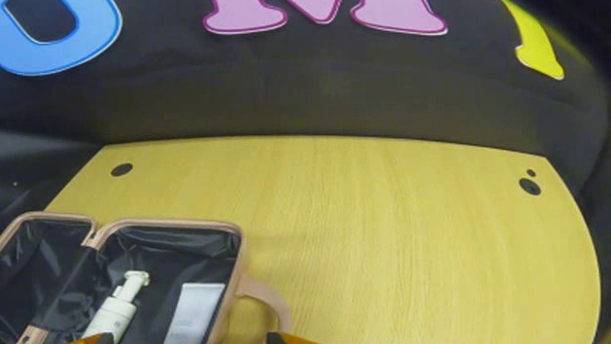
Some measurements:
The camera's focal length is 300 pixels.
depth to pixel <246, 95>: 520 millimeters
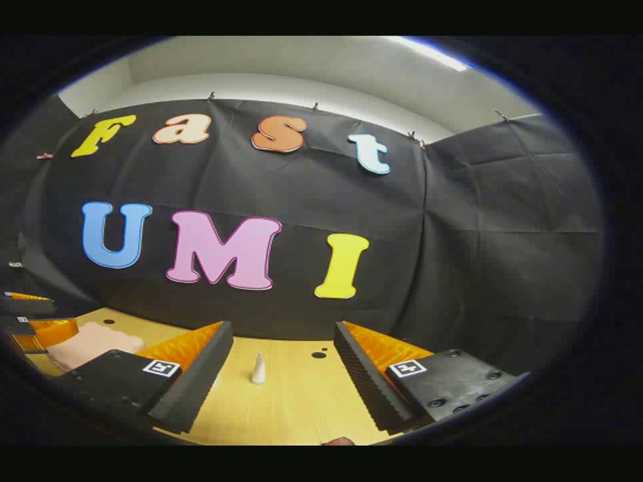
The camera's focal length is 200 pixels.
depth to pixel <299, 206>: 656 millimeters
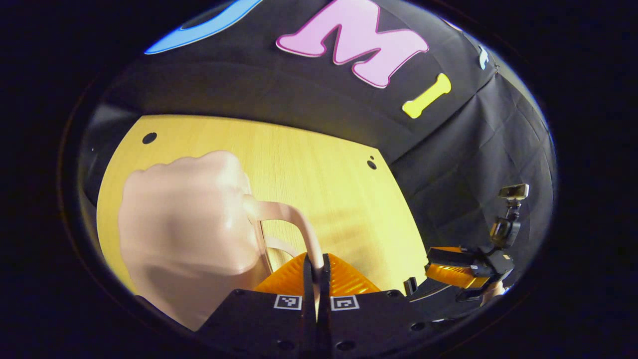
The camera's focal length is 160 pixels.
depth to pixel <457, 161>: 697 millimeters
